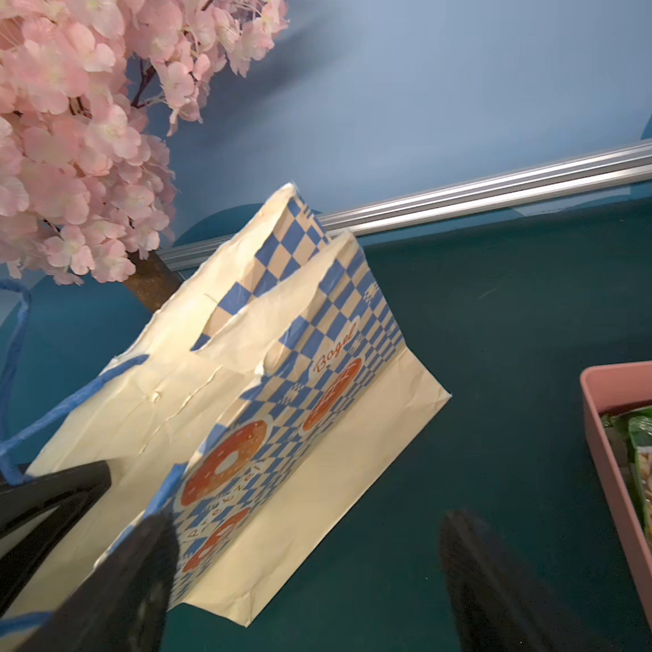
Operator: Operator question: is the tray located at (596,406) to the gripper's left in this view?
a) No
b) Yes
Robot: a)
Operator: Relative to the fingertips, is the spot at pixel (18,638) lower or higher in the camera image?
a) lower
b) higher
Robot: a)
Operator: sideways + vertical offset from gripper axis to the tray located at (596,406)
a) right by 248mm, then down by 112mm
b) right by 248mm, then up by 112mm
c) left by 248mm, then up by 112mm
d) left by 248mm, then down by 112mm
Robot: a)
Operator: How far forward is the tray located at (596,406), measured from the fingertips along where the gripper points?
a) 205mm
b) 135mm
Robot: a)
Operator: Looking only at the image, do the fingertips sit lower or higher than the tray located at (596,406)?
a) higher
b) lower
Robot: b)
